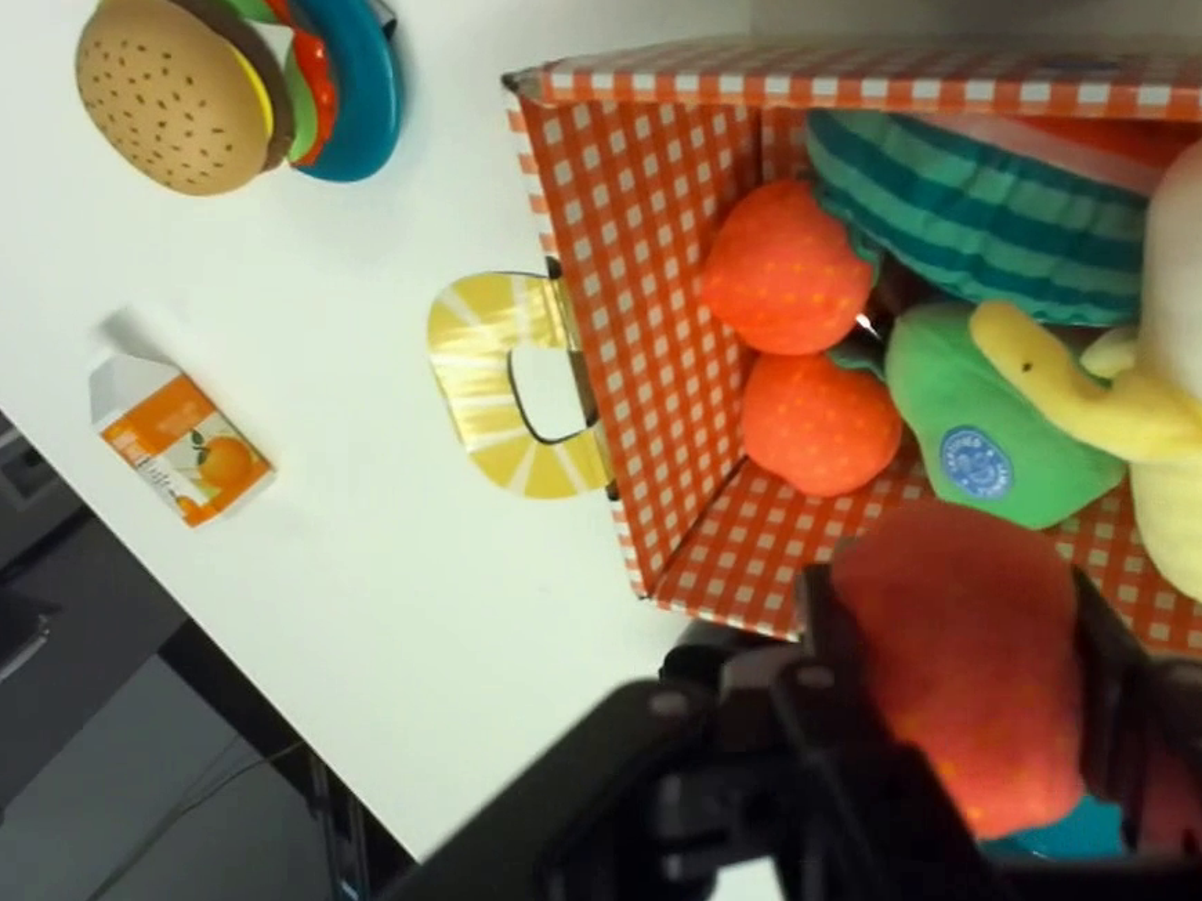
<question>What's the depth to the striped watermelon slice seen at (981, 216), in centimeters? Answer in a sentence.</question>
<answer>The camera is separated from the striped watermelon slice seen at (981, 216) by 25.1 cm.</answer>
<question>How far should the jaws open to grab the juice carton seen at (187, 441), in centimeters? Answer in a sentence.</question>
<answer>For the juice carton seen at (187, 441), the width is 5.3 cm.</answer>
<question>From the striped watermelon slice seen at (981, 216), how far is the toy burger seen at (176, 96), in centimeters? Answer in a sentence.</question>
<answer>Taking depth into account, the striped watermelon slice seen at (981, 216) and the toy burger seen at (176, 96) are 26.7 cm apart.</answer>
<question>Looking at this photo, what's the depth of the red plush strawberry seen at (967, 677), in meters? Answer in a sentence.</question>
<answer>Seen from the camera, the red plush strawberry seen at (967, 677) lies at a depth of 0.151 m.</answer>
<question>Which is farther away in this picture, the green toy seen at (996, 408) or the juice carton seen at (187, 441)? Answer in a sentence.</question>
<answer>Of the green toy seen at (996, 408) and the juice carton seen at (187, 441), the more distant from the viewpoint is the juice carton.</answer>
